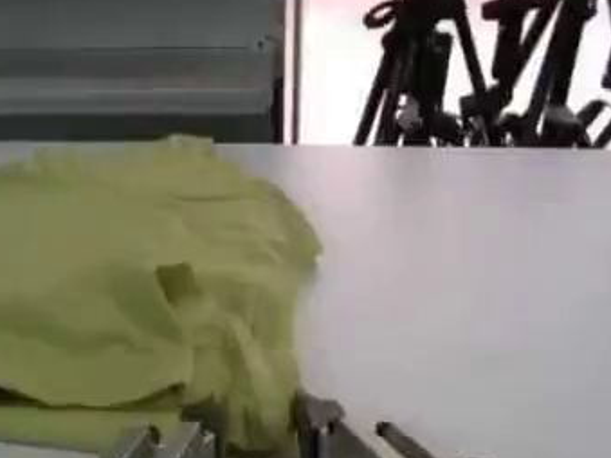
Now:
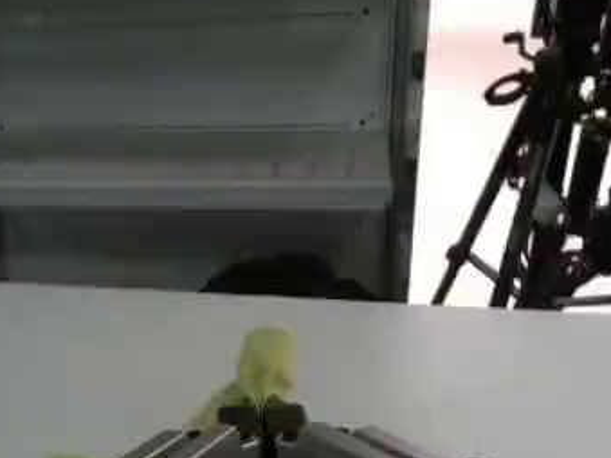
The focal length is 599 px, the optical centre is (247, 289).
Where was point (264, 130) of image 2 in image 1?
[171, 52]
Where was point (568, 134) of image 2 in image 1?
[423, 50]
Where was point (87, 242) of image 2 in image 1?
hidden
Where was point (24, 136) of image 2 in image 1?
out of view
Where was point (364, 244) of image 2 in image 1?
hidden
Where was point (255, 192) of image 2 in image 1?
[154, 99]
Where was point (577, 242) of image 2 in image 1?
[431, 144]
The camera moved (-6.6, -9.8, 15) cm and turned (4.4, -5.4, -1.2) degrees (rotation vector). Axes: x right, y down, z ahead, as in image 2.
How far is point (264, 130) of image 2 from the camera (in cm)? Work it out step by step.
In image 1: (171, 52)
Lens distortion: small
With the camera's turn undone = (171, 52) rotated by (-4.4, 5.4, 1.2) degrees = (233, 104)
Shift in x = 233 - 264 = -31 px
Pixels from centre = 233 - 247 = -14 px
Depth = (focal length · move right - pixels from centre · move ahead) / shift = (599 · (-6.6) - (-14) · 15) / (-31) = (-3953.4 - (-210)) / (-31) = -3743.4 / (-31) = 120.8 cm
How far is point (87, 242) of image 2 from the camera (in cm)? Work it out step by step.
In image 1: hidden, so can't triangulate
Depth ≈ 137.3 cm
